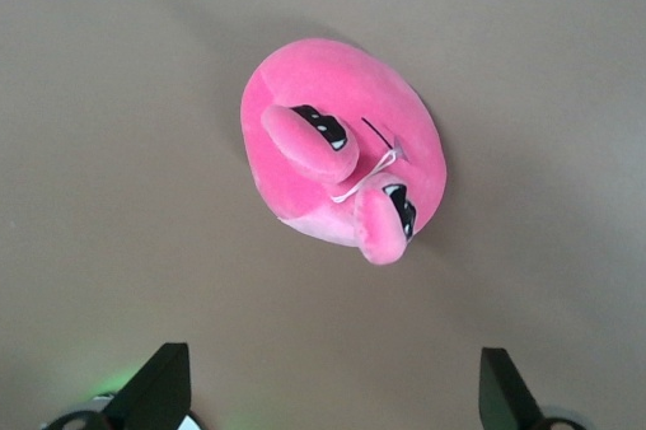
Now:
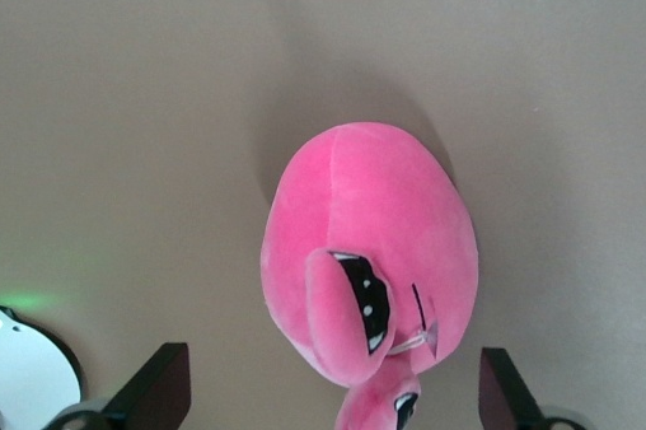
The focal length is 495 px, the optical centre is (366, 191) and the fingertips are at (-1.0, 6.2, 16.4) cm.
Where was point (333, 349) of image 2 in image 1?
[299, 147]
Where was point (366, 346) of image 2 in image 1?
[329, 144]
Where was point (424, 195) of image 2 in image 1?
[341, 60]
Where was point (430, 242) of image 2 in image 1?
[361, 85]
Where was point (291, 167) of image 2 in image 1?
[243, 105]
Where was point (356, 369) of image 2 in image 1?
[327, 159]
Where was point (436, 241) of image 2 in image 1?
[366, 83]
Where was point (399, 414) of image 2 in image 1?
[394, 201]
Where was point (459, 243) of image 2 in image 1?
[389, 83]
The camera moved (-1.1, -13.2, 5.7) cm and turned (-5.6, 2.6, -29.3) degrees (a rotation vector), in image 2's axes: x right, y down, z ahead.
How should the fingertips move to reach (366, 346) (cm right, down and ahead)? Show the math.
In image 1: (329, 144)
Lens distortion: small
Corrected for the turn = (329, 144) rotated by (5.6, -2.6, 29.3) degrees = (347, 78)
Disparity in y = 78 - 346 = -268 px
Pixels from centre = 78 - 191 = -113 px
Depth = (focal length * move down - pixels from centre * move ahead) / disparity = (495 * (-13.2) - (-113) * 5.7) / (-268) = (-6534 - (-644.1)) / (-268) = -5889.9 / (-268) = 22.0 cm
Right of the camera = (x - centre x) * depth / focal length = (366 - 366) * 22.0 / 495 = 0.0 cm
Down from the camera = (y - centre y) * depth / focal length = (346 - 191) * 22.0 / 495 = 6.9 cm
Offset = (right, down, depth) - fingertips = (0.0, 6.9, 22.0) - (-1.0, 6.2, 16.4) = (1.0, 0.7, 5.6) cm
Between the fingers? no
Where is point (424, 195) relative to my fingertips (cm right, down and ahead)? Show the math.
In image 1: (341, 60)
Lens distortion: small
Corrected for the turn = (341, 60) rotated by (5.6, -2.6, 29.3) degrees = (400, 8)
Disparity in y = 8 - 195 = -187 px
Pixels from centre = 8 - 191 = -183 px
Depth = (focal length * move down - pixels from centre * move ahead) / disparity = (495 * (-13.2) - (-183) * 5.7) / (-187) = (-6534 - (-1043.1)) / (-187) = -5490.9 / (-187) = 29.4 cm
Right of the camera = (x - centre x) * depth / focal length = (424 - 366) * 29.4 / 495 = 3.4 cm
Down from the camera = (y - centre y) * depth / focal length = (195 - 191) * 29.4 / 495 = 0.2 cm
Offset = (right, down, depth) - fingertips = (3.4, 0.2, 29.4) - (-1.0, 6.2, 16.4) = (4.4, -6.0, 13.0) cm
Between the fingers? no
